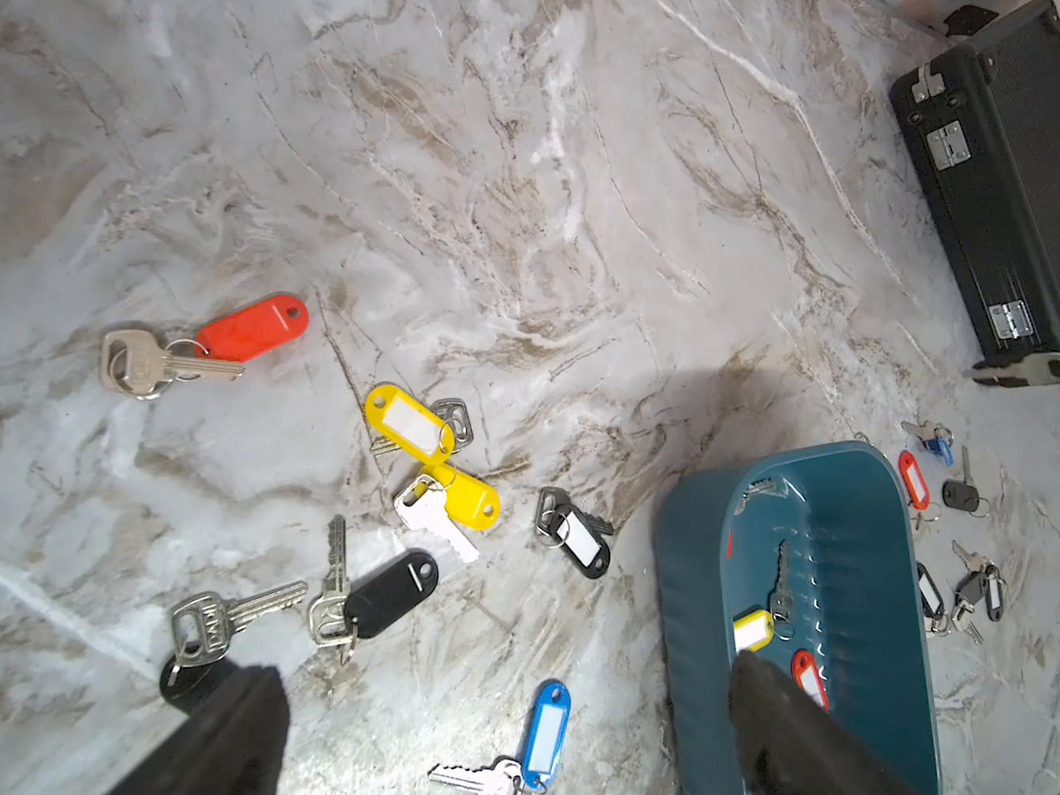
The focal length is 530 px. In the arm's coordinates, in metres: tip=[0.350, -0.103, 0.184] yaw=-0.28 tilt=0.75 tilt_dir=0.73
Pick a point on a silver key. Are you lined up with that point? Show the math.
Silver key: at (211, 618)
Spot straight below the gripper: (346, 557)
Gap right in the picture ≈ -0.054 m
Gap up in the picture ≈ -0.020 m
Picture right, in the arm's axes = (cos(yaw), sin(yaw)) = (cos(-0.28), sin(-0.28)) = (0.961, -0.276)
Picture up, in the arm's axes = (-sin(yaw), cos(yaw)) = (0.276, 0.961)
Move = gap right * picture right + gap up * picture up = -0.054 * (0.961, -0.276) + (-0.020) * (0.276, 0.961) = (-0.057, -0.004) m
Goal = tip + move = (0.350, -0.103) + (-0.057, -0.004) = (0.293, -0.107) m
Length of the move = sqrt((-0.057)^2 + (-0.004)^2) = 0.057 m
Lined up (within 0.02 m)? 0.057 >= 0.02, so no
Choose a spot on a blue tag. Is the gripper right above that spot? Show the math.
Blue tag: at (551, 709)
Spot straight below the gripper: (346, 557)
Gap right in the picture ≈ 0.108 m
Gap up in the picture ≈ -0.080 m
Picture right, in the arm's axes = (cos(yaw), sin(yaw)) = (cos(-0.28), sin(-0.28)) = (0.961, -0.276)
Picture up, in the arm's axes = (-sin(yaw), cos(yaw)) = (0.276, 0.961)
Move = gap right * picture right + gap up * picture up = 0.108 * (0.961, -0.276) + (-0.080) * (0.276, 0.961) = (0.082, -0.107) m
Goal = tip + move = (0.350, -0.103) + (0.082, -0.107) = (0.432, -0.210) m
Length of the move = sqrt(0.082^2 + (-0.107)^2) = 0.135 m
Lined up (within 0.02 m)? 0.135 >= 0.02, so no
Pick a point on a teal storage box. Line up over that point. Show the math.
Teal storage box: at (828, 503)
Spot straight below the gripper: (346, 557)
Gap right in the picture ≈ 0.319 m
Gap up in the picture ≈ 0.016 m
Picture right, in the arm's axes = (cos(yaw), sin(yaw)) = (cos(-0.28), sin(-0.28)) = (0.961, -0.276)
Picture up, in the arm's axes = (-sin(yaw), cos(yaw)) = (0.276, 0.961)
Move = gap right * picture right + gap up * picture up = 0.319 * (0.961, -0.276) + 0.016 * (0.276, 0.961) = (0.311, -0.073) m
Goal = tip + move = (0.350, -0.103) + (0.311, -0.073) = (0.661, -0.176) m
Length of the move = sqrt(0.311^2 + (-0.073)^2) = 0.319 m
Lined up already (within 0.02 m)? 0.319 >= 0.02, so no
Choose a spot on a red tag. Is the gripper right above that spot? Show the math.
Red tag: at (268, 323)
Spot straight below the gripper: (346, 557)
Gap right in the picture ≈ -0.039 m
Gap up in the picture ≈ 0.098 m
Picture right, in the arm's axes = (cos(yaw), sin(yaw)) = (cos(-0.28), sin(-0.28)) = (0.961, -0.276)
Picture up, in the arm's axes = (-sin(yaw), cos(yaw)) = (0.276, 0.961)
Move = gap right * picture right + gap up * picture up = -0.039 * (0.961, -0.276) + 0.098 * (0.276, 0.961) = (-0.010, 0.105) m
Goal = tip + move = (0.350, -0.103) + (-0.010, 0.105) = (0.340, 0.002) m
Length of the move = sqrt((-0.010)^2 + 0.105^2) = 0.105 m
Lined up (within 0.02 m)? 0.105 >= 0.02, so no
